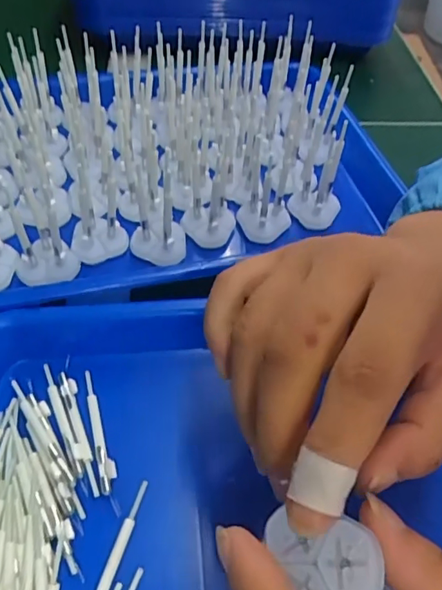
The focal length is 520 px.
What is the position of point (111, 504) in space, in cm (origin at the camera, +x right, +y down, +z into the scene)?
(-5.1, 9.8, 24.6)

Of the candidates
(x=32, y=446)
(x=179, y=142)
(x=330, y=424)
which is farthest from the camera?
(x=179, y=142)

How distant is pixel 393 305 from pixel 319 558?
0.08 metres

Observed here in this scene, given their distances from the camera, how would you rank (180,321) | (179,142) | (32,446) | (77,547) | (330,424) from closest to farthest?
(330,424), (77,547), (32,446), (180,321), (179,142)

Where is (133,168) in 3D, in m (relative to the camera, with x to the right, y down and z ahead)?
(-0.067, -0.097, 0.390)

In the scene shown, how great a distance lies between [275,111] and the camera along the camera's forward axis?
46.1 cm

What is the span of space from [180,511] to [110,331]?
103 millimetres

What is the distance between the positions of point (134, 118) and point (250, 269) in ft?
0.93

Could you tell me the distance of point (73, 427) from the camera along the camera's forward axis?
268 millimetres

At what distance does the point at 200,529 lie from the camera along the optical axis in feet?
0.81

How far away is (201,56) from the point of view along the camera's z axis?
443 mm

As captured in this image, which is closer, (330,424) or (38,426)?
(330,424)

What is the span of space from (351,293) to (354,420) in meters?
0.05

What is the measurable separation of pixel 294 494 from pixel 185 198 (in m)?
0.26

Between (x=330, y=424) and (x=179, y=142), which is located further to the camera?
(x=179, y=142)

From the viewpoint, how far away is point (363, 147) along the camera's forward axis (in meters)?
0.44

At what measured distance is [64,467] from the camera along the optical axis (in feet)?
0.83

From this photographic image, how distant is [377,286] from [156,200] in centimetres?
21.2

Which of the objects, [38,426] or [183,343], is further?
[183,343]

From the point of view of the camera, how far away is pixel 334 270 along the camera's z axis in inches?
7.51

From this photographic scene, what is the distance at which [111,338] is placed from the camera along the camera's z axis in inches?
11.71

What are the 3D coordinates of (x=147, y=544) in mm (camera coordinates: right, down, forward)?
(-33, 112, 238)

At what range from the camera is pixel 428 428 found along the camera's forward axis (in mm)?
185
